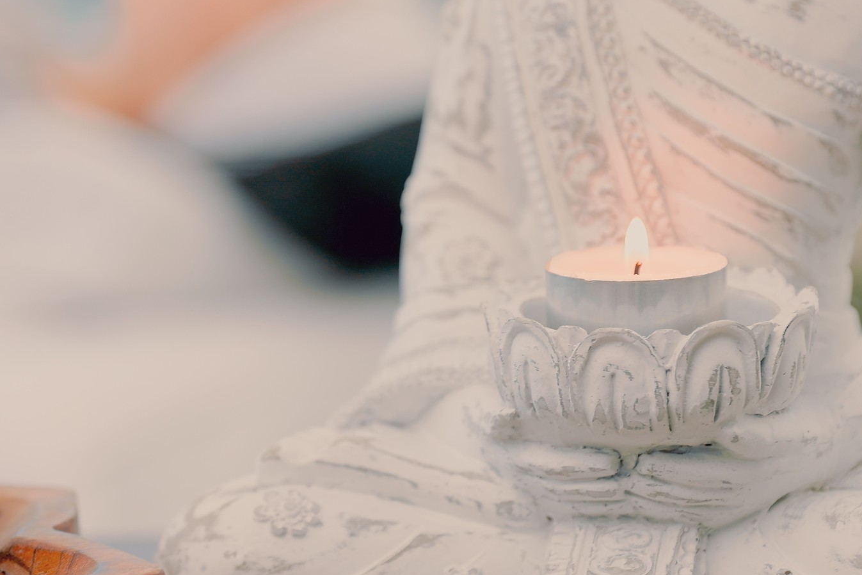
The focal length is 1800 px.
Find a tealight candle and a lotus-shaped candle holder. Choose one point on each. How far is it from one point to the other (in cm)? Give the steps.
Tealight candle: at (635, 286), depth ≈ 38.5 cm
Lotus-shaped candle holder: at (649, 369), depth ≈ 38.0 cm
Offset across the image ≈ 1.7 cm
Depth offset = 38.5 − 38.0 = 0.5 cm
Total distance = √(offset across the image² + depth offset²) = √(1.7² + 0.5²) = 1.8 cm
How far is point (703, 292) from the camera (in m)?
0.39
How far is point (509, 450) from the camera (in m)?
0.41
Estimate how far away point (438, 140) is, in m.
0.49
